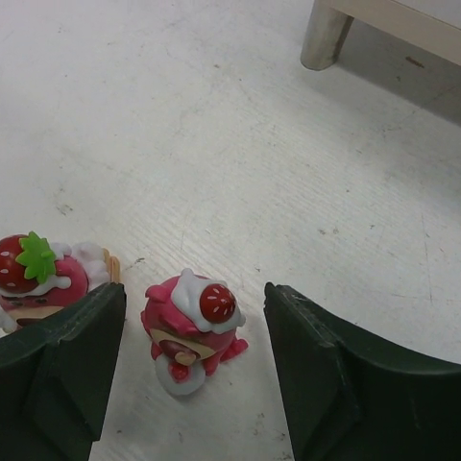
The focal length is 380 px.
1. What forward distance along the tool axis separates the fingertips from the shelf leg, in metres?
Close to 0.140 m.
